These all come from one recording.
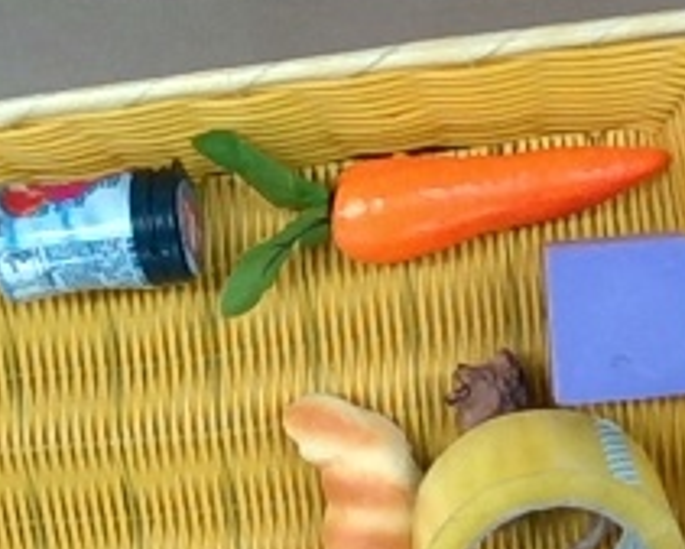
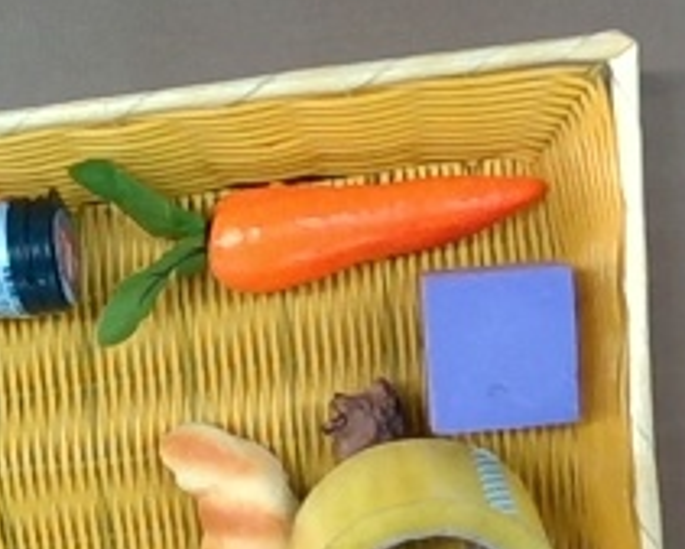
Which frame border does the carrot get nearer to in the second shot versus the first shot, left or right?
Left
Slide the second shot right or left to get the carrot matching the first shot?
Right
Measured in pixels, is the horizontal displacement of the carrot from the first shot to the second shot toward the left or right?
Left
